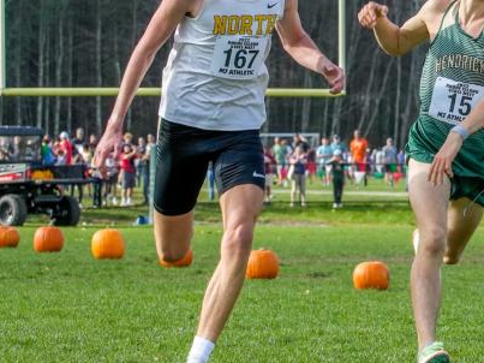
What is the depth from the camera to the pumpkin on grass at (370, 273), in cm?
1357.0
